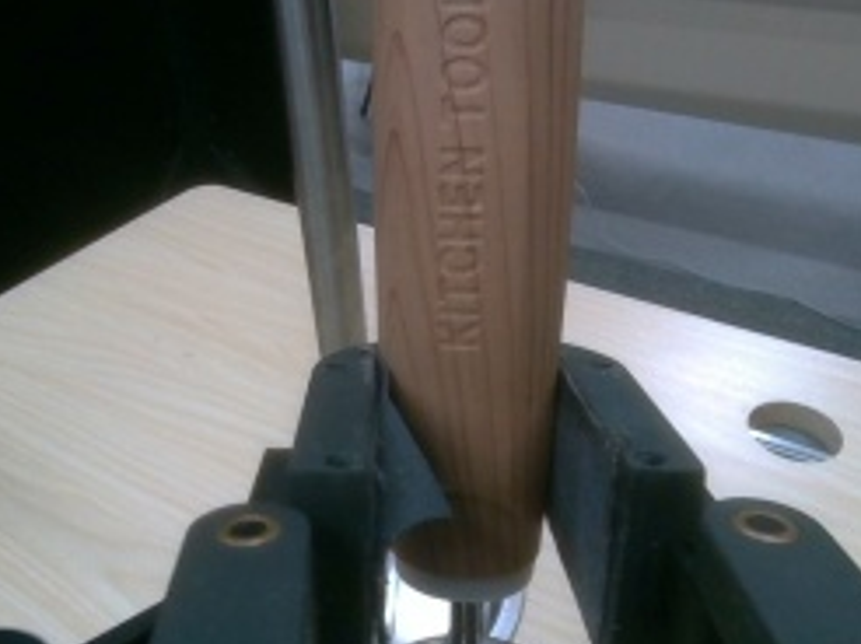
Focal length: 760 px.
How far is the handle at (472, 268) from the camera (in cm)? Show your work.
Real size ≈ 2.3 cm
Opposite edges: (380, 266), (565, 270)
Apparent size = √((565 - 380)² + (270 - 266)²) = 185 px
Distance = focal length · real size / apparent size = 760 · 2.3 / 185 = 9.4 cm
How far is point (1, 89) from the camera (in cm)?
125.5
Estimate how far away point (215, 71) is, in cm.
156.7
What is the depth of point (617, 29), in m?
1.60
